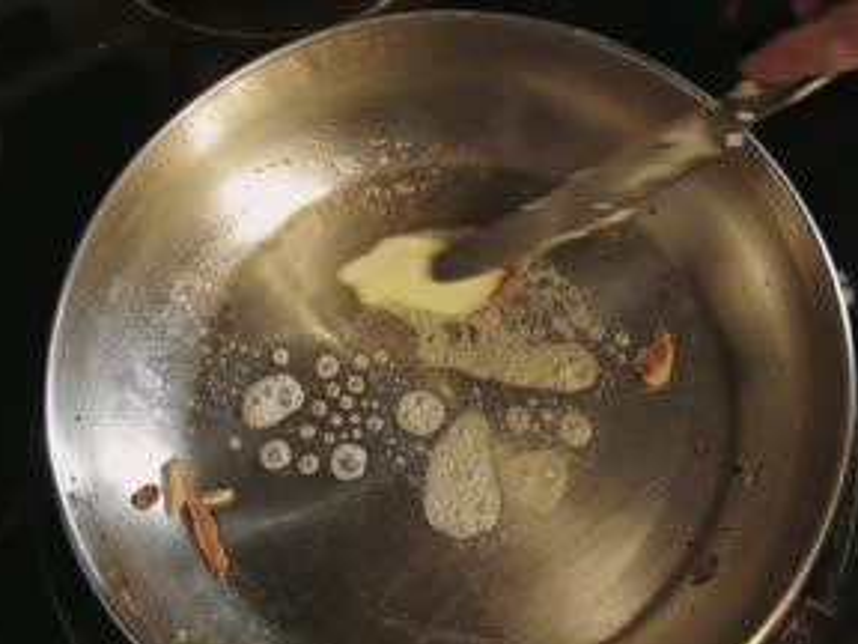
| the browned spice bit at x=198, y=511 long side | 3.9 cm |
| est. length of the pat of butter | 5.1 cm |
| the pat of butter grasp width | 2.5 cm |
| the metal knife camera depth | 62.4 cm |
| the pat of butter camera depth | 62.6 cm |
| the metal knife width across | 2.0 cm |
